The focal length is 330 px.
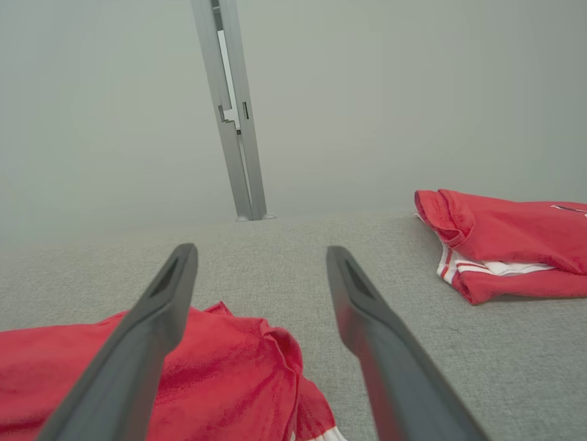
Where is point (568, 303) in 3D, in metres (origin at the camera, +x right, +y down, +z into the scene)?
(0.218, 0.066, 0.283)

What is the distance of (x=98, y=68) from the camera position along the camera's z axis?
2.151ft

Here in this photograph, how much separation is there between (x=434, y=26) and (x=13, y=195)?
1061 mm

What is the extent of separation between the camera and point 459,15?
625mm

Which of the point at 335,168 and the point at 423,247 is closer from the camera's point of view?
the point at 423,247

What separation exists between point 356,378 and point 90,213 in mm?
831

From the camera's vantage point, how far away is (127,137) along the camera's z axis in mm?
721

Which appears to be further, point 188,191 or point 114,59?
point 188,191

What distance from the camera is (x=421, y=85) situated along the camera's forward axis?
67.7 centimetres

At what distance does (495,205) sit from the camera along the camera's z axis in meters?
0.376

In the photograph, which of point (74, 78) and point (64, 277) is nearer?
point (64, 277)

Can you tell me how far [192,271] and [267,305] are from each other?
8.36 inches

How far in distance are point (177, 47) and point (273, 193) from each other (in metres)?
0.368

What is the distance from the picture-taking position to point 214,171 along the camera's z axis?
756mm

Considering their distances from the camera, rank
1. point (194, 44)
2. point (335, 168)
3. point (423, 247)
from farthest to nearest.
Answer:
point (335, 168) → point (194, 44) → point (423, 247)

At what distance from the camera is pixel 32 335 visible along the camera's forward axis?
0.227 metres

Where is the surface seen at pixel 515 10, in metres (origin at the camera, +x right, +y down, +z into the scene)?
(0.392, -0.372, 0.622)

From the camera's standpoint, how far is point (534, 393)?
21.7 cm

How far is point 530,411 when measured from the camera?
20.7 centimetres

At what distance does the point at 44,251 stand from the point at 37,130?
1.390ft

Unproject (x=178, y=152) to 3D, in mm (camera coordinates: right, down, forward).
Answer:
(-266, -157, 736)

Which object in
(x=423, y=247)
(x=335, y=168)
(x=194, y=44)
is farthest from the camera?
(x=335, y=168)

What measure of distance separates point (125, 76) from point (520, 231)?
28.76 inches
